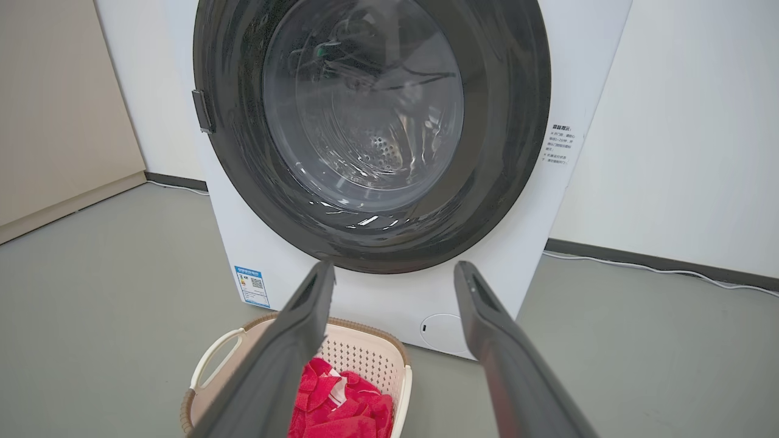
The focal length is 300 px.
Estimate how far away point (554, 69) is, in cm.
30.8
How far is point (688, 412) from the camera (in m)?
0.45
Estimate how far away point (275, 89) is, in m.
0.42
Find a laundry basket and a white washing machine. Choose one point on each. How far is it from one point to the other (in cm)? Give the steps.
Laundry basket: pixel (363, 350), depth: about 50.3 cm
White washing machine: pixel (369, 181), depth: about 44.7 cm
Offset in the image plane: about 27.2 cm
Depth offset = 50.3 - 44.7 = 5.6 cm
Straight-line distance = sqrt(offset in the image plane^2 + depth offset^2) = sqrt(27.2^2 + 5.6^2) = 27.8 cm
